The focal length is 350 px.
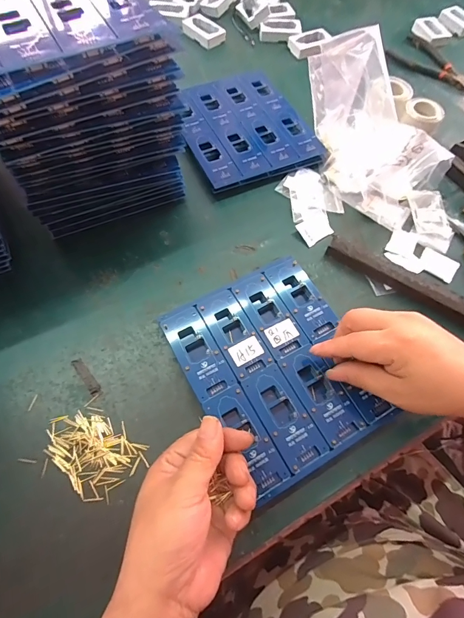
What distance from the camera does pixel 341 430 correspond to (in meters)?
0.317

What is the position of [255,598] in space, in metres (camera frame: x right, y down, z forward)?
(0.023, 0.275, 0.333)

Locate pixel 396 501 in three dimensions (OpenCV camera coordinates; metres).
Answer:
(0.208, 0.244, 0.444)

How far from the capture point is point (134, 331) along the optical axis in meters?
0.358

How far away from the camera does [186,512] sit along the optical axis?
0.228 metres

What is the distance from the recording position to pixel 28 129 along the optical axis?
10.69 inches

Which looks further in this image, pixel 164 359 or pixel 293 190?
pixel 293 190

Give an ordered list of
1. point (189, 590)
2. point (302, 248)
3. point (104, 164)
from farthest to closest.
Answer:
point (302, 248) > point (104, 164) > point (189, 590)

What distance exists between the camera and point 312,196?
0.432m

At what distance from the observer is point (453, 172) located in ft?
1.519

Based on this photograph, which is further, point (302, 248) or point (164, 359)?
point (302, 248)

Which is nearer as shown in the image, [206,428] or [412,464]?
[206,428]

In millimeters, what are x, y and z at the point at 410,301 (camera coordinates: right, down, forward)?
(196, -8, 384)

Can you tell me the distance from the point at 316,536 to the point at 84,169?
446 millimetres

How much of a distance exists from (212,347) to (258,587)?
24.0cm

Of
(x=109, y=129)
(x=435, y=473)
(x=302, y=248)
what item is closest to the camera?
(x=109, y=129)

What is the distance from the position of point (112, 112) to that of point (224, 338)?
0.728ft

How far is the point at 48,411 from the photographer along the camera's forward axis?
1.058ft

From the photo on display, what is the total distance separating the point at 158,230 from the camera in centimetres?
41.4

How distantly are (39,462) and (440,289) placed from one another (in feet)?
1.393

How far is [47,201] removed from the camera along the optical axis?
1.156 ft

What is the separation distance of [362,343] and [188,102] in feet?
1.349

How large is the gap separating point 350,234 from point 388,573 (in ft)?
1.106
